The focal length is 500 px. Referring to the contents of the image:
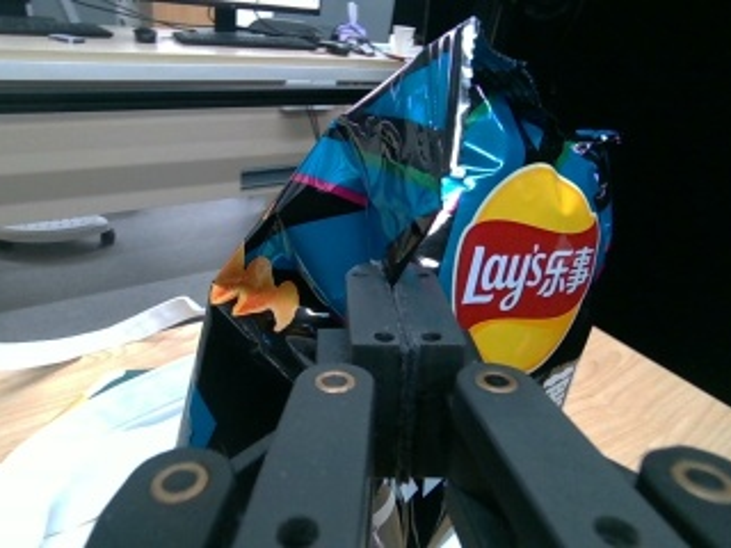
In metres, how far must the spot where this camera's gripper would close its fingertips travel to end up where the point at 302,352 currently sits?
0.030

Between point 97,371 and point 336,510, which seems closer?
point 336,510

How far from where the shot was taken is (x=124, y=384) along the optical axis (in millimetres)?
319

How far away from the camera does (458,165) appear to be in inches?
4.50

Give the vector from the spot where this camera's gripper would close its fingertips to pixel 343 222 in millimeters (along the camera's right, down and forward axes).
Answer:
(-9, -22, 25)

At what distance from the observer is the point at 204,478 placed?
0.055 m

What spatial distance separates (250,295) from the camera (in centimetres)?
15.2

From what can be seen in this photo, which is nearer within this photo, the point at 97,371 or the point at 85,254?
the point at 97,371

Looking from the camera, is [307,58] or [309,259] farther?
[307,58]

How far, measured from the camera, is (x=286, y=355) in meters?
0.134

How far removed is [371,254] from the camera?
0.436ft

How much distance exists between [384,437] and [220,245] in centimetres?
190.5

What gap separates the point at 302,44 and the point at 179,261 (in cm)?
85.3

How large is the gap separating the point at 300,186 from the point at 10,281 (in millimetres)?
1759

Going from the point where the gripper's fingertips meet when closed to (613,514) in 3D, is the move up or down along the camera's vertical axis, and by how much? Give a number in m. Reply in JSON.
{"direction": "down", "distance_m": 0.017}

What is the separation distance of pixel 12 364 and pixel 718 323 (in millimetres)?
1282

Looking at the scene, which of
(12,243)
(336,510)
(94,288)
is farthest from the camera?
(12,243)

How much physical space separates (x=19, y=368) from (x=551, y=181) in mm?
430

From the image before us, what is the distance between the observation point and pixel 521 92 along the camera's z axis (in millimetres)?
130

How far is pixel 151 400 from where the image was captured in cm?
32.6

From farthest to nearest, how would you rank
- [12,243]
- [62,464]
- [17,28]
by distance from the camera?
[12,243]
[17,28]
[62,464]

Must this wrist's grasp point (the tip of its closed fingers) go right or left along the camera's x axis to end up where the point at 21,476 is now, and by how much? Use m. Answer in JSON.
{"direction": "left", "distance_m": 0.191}

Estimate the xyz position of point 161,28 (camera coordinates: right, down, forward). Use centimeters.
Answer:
(-65.2, -78.3, 153.6)

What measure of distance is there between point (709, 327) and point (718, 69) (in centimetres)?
54.0

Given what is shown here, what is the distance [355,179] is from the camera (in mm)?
139

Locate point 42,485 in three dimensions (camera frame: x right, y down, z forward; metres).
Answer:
(-0.182, 0.119, 0.266)

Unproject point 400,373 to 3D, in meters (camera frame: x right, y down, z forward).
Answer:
(0.006, 0.017, 0.083)
